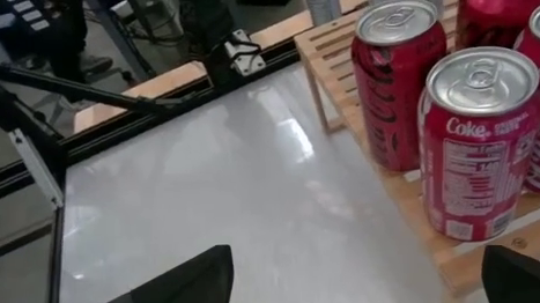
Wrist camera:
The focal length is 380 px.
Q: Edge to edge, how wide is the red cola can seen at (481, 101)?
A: Approx. 60 mm.
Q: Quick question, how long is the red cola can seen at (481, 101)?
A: Approx. 124 mm.
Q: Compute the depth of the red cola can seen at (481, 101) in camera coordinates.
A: Approx. 187 mm.
